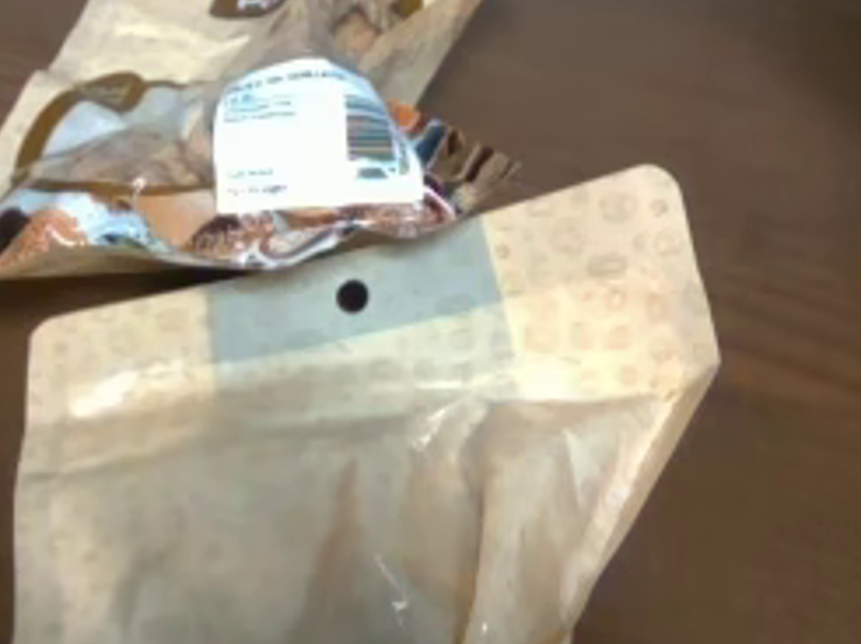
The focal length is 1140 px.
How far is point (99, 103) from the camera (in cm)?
35.1
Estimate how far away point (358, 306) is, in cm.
26.2
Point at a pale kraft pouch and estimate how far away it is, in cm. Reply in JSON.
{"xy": [327, 498], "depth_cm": 20.7}
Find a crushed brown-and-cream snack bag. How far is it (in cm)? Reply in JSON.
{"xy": [218, 145], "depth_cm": 28.0}
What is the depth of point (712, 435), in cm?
28.3
